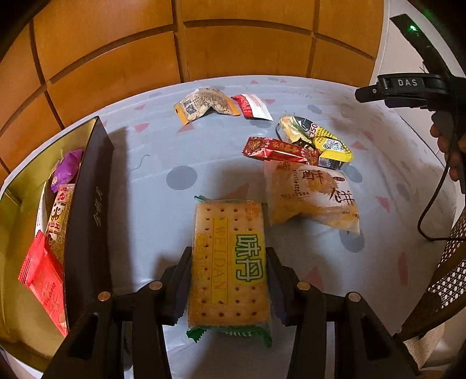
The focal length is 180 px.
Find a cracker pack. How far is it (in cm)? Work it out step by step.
Pixel: (229, 262)
Edge pixels: (191, 263), (266, 265)
Size in the image = √((266 − 191)² + (265 − 263)²) = 75 px
True size ≈ 4.5 cm
Depth = focal length × true size / size in the image = 180 × 4.5 / 75 = 10.8 cm
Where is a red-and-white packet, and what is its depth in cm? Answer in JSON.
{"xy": [253, 106], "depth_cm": 23.6}
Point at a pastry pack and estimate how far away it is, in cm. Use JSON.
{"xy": [314, 198], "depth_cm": 13.4}
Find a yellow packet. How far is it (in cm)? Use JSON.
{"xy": [317, 139], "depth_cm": 18.4}
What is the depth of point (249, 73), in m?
0.40
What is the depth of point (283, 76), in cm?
39.6
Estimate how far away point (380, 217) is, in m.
0.14
